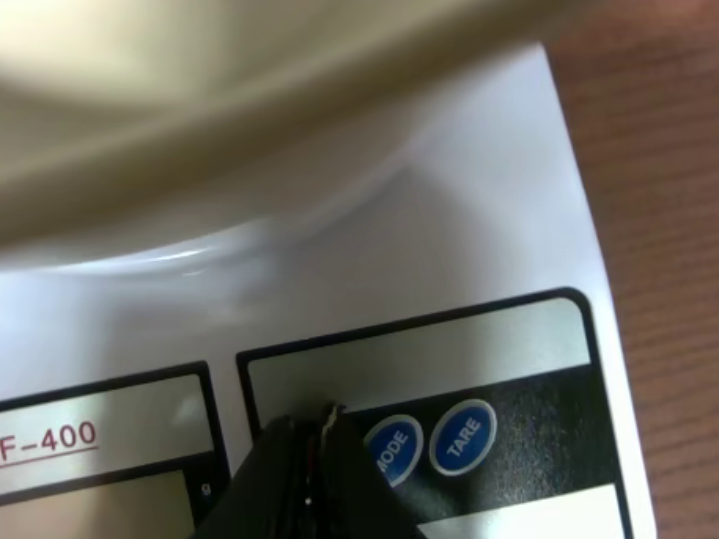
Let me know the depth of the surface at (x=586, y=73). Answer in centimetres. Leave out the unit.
13.0
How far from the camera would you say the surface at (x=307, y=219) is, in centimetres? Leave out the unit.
9.8
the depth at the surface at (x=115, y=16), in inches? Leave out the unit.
4.3
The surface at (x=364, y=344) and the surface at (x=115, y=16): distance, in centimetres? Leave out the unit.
9.1
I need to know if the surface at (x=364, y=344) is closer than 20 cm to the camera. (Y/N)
Y
